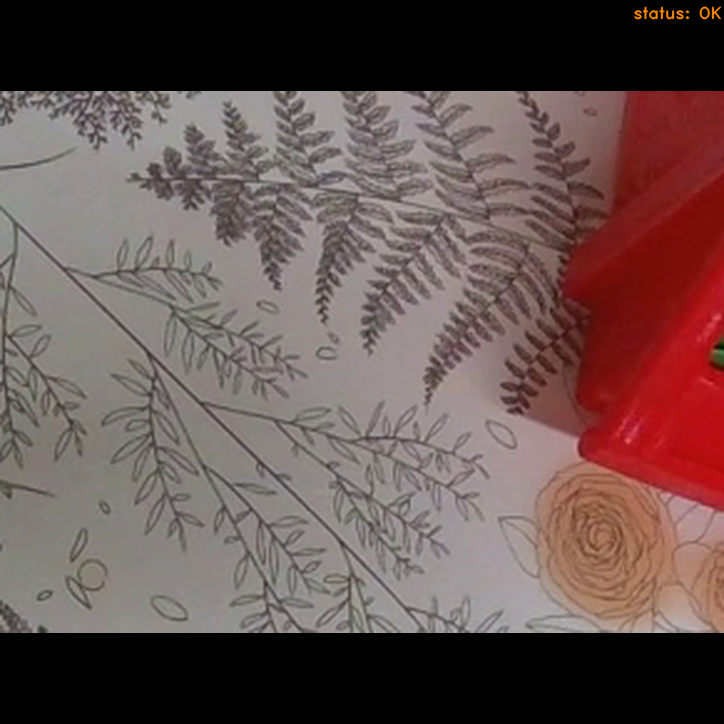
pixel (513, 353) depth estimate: 0.244 m
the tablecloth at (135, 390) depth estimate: 0.203 m
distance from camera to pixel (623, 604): 0.229 m
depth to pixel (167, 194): 0.223 m
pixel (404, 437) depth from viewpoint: 0.223 m
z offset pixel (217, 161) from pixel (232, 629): 0.040 m
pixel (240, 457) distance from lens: 0.206 m
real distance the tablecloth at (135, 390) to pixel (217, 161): 0.061 m
